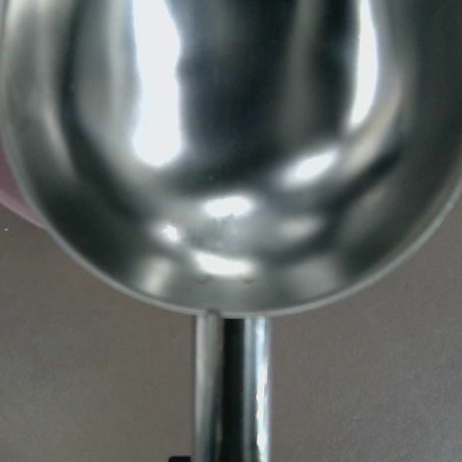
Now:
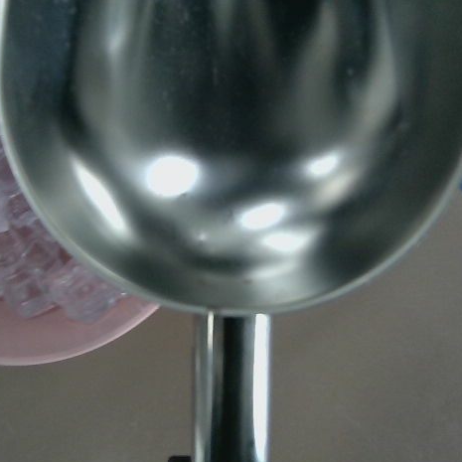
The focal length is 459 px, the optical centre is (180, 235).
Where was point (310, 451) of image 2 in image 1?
[362, 425]
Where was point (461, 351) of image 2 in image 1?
out of view
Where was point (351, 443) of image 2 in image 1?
[410, 430]
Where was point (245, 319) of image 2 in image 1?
moved
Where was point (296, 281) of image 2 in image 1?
moved
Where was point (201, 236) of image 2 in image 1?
moved
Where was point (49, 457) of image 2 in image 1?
[58, 348]
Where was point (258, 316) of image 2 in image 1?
on the gripper
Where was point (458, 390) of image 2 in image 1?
out of view
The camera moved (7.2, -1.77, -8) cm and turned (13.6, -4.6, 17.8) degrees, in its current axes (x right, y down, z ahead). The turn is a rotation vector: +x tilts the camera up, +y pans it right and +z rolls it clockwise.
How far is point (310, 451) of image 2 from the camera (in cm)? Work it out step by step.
Same point in image 1: (362, 425)
Lens distortion: small
Without the rotation = (362, 425) rotated by (-13.6, 4.6, -17.8) degrees = (510, 493)
Disparity in x = 510 - 310 = 200 px
Pixels from centre = 510 - 180 = 330 px
Depth = (focal length × move right - pixels from centre × move ahead) / disparity = (459 × 7.2 - 330 × (-8)) / 200 = (3304.8 - (-2640)) / 200 = 5944.8 / 200 = 29.7 cm
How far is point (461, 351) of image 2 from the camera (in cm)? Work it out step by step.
Same point in image 1: out of view, so can't triangulate
Depth ≈ 28.8 cm
